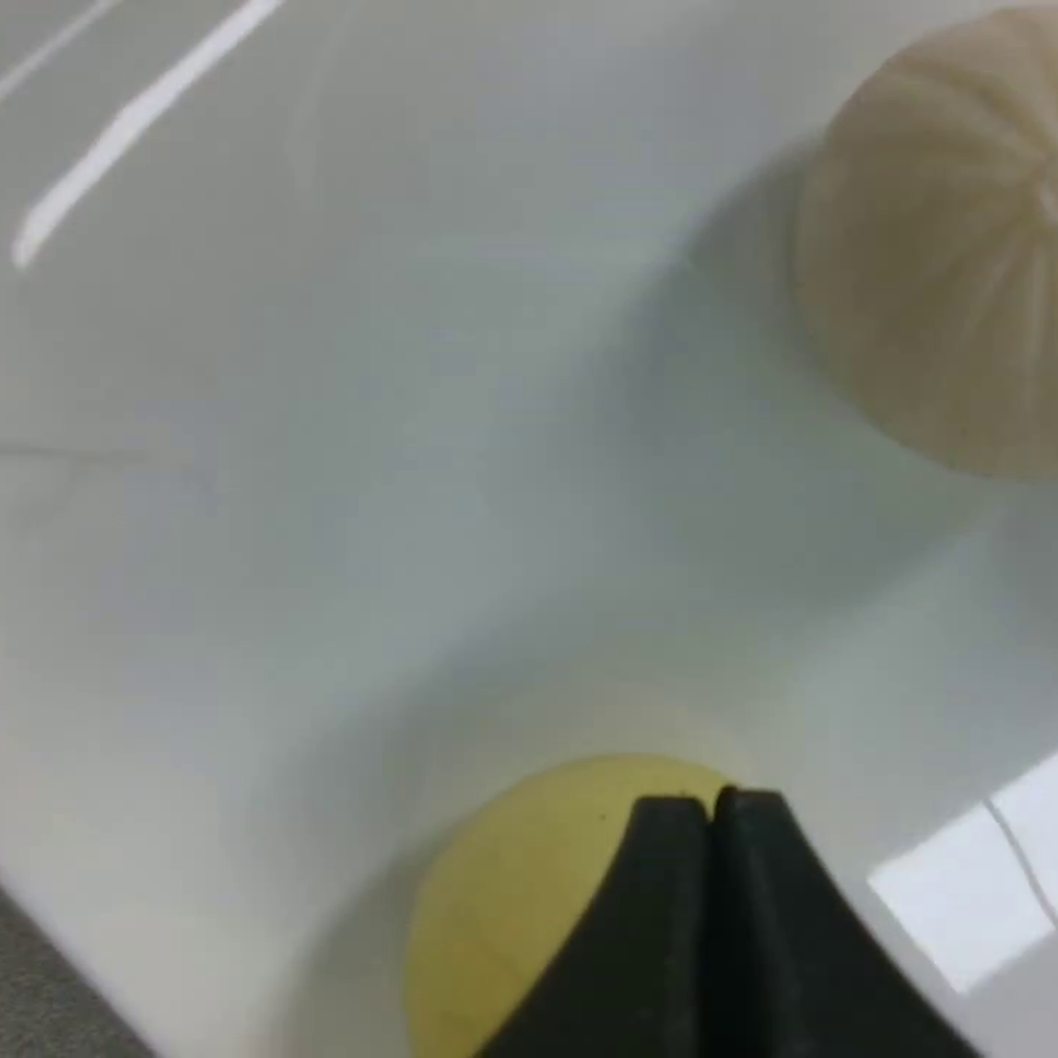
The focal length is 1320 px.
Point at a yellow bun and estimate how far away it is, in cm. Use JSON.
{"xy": [522, 895], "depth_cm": 15.7}
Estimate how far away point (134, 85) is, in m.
0.140
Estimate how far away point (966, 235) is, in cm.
13.4
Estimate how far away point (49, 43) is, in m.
0.133
